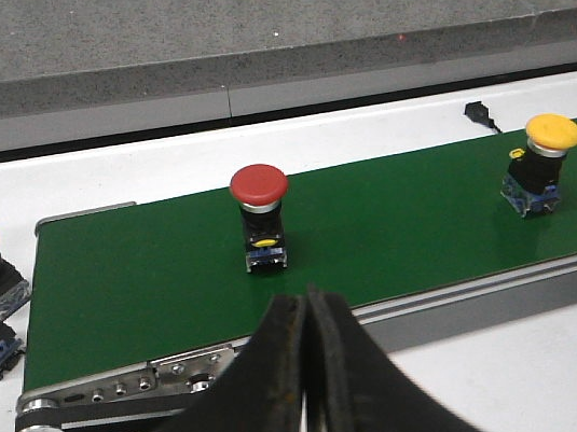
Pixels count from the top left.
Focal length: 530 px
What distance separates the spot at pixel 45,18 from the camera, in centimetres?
I'd estimate 63.0 centimetres.
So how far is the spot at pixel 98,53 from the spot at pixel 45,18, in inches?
Estimated: 4.7 inches.
